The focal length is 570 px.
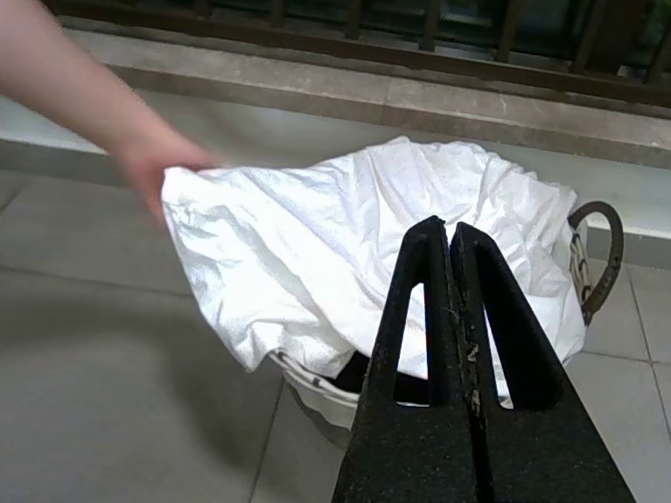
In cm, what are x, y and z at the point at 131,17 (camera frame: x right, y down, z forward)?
(-33.5, -39.0, 99.5)

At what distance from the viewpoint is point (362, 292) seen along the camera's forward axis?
1.768 ft

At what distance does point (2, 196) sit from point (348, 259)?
871mm

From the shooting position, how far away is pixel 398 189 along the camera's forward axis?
2.108 feet

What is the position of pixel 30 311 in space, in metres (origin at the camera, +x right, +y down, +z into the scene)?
(-0.477, 0.096, 0.958)

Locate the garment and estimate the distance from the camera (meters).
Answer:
[327,235], 0.579 meters

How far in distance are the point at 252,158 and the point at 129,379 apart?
0.440m

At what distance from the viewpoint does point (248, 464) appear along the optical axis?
2.557ft

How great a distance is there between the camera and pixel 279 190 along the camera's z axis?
0.597m

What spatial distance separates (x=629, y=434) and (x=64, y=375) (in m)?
0.835

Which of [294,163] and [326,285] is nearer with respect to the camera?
[326,285]

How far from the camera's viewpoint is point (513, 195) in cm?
63.1

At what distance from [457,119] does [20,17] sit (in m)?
0.617

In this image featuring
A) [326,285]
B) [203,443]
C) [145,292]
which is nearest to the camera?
[326,285]

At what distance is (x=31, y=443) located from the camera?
80.3cm

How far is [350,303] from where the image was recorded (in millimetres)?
532

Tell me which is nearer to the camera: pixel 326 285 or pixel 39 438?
pixel 326 285

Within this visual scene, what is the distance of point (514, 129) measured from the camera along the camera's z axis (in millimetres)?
896
